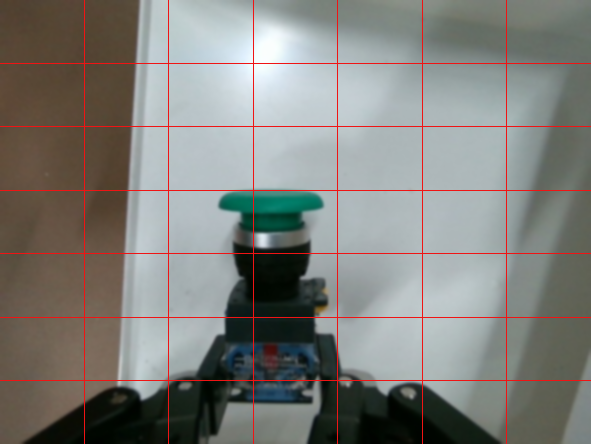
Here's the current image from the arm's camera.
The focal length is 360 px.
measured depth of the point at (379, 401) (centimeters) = 11.3
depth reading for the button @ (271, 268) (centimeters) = 12.8
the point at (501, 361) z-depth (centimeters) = 19.7
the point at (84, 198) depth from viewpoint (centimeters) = 25.3
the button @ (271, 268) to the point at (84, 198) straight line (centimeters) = 19.2
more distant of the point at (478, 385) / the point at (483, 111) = point at (478, 385)
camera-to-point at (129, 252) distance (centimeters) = 17.7
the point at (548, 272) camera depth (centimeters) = 18.7
